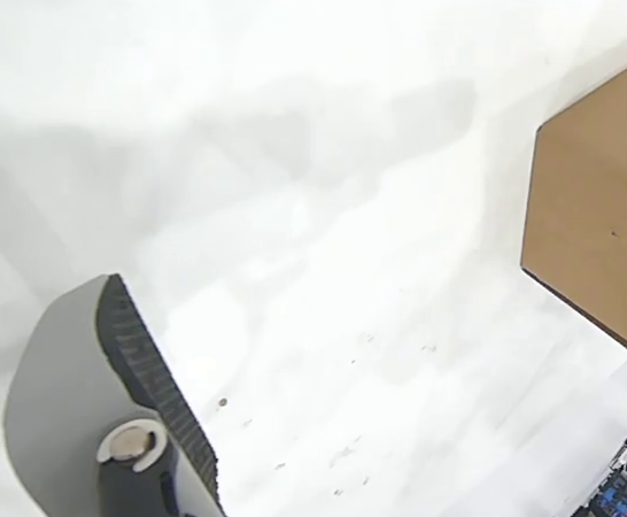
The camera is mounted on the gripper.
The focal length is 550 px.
Using depth, how far is the point at 99,516 from the point at 84,313?
A. 3.7cm
B. 8.0cm
C. 0.8cm
D. 1.7cm
A
Camera-to-point at 571,321 range?
A. 35.8cm
B. 103.1cm
C. 21.1cm
D. 60.7cm
A
Depth estimate for the point at 490,148, please.
A. 7.0cm
B. 11.4cm
C. 18.7cm
C
Estimate depth: the point at 99,154.
A. 3.9cm
B. 11.3cm
C. 6.7cm
B
Estimate how far from the lens the point at 99,516 is.
A. 10.6cm
B. 7.5cm
B
Which object lies further away from the lens, the point at 404,319 or the point at 84,313?
A. the point at 404,319
B. the point at 84,313
A
